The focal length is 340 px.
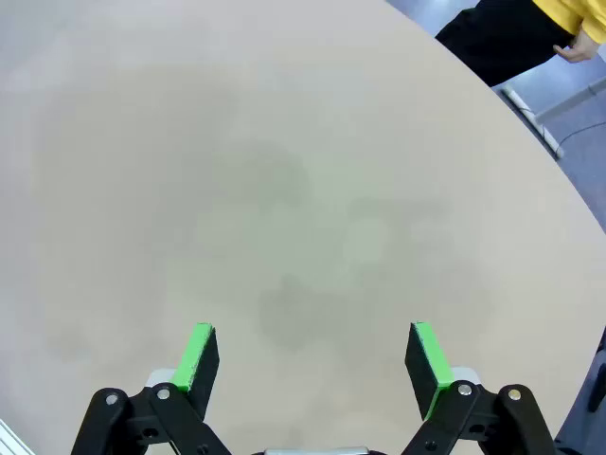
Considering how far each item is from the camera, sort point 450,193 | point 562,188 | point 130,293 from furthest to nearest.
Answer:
1. point 562,188
2. point 450,193
3. point 130,293

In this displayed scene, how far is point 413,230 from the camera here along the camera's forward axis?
28.5cm

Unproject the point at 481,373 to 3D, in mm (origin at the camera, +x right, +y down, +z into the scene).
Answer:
(169, 135, 282)

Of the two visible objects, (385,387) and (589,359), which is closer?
(385,387)

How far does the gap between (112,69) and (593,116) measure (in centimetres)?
239.7

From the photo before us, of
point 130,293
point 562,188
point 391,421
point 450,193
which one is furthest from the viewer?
point 562,188

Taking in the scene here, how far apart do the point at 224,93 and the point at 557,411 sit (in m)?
0.504

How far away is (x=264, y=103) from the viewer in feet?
0.902

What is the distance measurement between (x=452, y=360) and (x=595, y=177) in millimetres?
1945

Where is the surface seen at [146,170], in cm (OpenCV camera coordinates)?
(-12.6, -4.9, 25.2)

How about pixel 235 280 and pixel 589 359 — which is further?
pixel 589 359

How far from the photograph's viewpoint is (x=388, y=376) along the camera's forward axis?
26.5cm

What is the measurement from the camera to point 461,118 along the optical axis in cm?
31.1

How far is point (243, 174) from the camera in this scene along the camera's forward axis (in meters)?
0.265

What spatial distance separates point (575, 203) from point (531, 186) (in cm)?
9.0

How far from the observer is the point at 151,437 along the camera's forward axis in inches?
3.34

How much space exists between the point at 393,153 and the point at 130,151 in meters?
0.223

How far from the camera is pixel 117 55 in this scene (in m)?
0.257

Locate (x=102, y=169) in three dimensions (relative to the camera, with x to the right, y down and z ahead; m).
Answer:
(-0.165, -0.051, 0.245)

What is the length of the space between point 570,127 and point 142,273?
2076 millimetres

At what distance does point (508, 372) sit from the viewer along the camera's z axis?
287 millimetres

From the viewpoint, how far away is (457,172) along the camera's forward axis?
11.85 inches

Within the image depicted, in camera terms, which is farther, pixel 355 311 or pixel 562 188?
pixel 562 188
